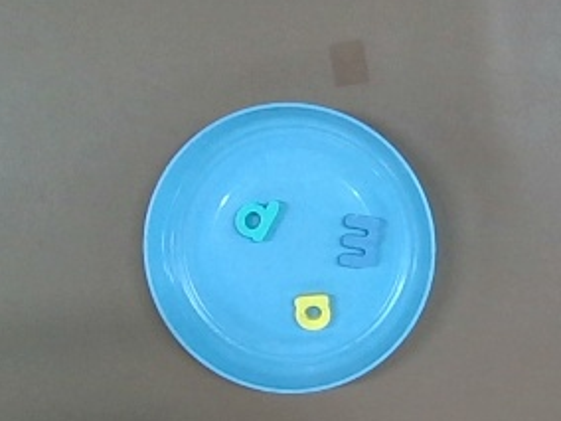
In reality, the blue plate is 20.0 centimetres wide.
